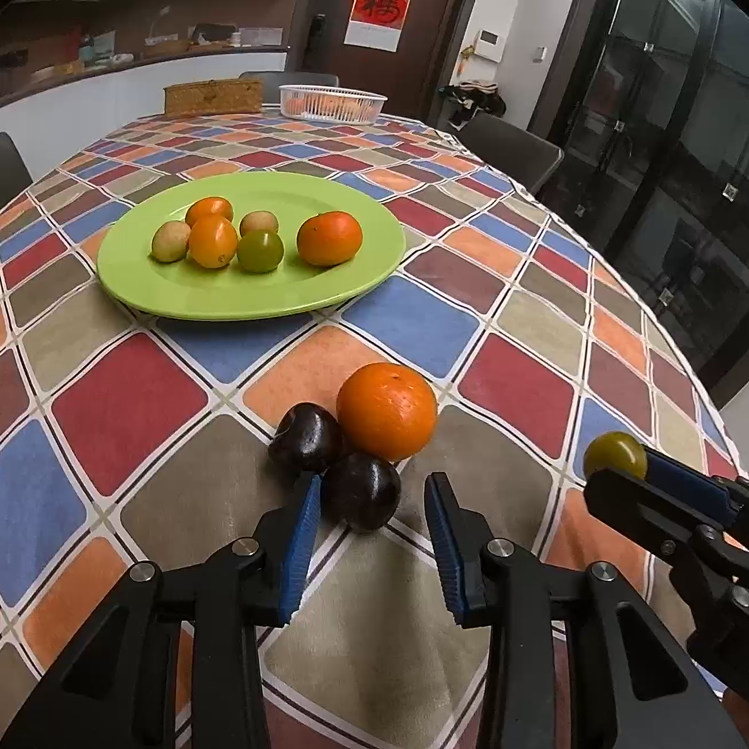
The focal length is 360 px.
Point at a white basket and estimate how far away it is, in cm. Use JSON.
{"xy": [332, 104], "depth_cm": 56.1}
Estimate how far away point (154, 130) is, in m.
0.491
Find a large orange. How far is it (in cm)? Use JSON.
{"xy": [386, 411], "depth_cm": 12.5}
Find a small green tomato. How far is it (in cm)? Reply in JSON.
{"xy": [260, 251], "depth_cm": 19.1}
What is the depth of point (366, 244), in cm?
22.8
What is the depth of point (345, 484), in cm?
11.6
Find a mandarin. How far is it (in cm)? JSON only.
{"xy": [329, 238], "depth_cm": 19.5}
